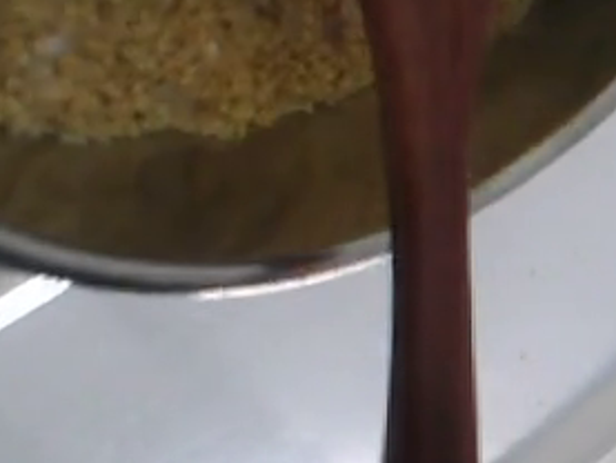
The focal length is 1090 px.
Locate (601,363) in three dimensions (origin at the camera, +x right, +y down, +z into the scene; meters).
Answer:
(0.088, 0.040, 0.322)

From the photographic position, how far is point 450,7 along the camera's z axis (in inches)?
4.17

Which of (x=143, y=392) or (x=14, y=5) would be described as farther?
(x=143, y=392)

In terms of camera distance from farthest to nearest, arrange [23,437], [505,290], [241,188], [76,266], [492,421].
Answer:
[492,421]
[505,290]
[23,437]
[241,188]
[76,266]

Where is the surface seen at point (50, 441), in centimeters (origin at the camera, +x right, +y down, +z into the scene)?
(-4.6, 3.8, 20.1)

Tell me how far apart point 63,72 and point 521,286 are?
0.581 ft

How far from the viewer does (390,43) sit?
106 mm

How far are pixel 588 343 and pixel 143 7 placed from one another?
22.1 cm

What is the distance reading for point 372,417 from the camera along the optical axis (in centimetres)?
25.9

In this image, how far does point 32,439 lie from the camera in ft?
0.651

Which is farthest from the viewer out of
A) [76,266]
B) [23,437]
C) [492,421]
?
[492,421]

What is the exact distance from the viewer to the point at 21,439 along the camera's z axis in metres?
0.197

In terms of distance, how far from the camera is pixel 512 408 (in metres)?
0.301

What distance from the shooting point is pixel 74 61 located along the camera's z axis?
0.371ft

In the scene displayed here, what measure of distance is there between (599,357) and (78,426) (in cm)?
17.2

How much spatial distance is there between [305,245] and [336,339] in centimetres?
11.9

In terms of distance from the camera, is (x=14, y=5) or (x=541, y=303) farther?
(x=541, y=303)

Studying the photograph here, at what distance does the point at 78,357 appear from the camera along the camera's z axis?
0.639 feet

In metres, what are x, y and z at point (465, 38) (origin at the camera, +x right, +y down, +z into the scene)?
(0.015, -0.019, 0.107)

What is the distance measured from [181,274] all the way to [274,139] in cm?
2.8

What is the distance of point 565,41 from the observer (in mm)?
137
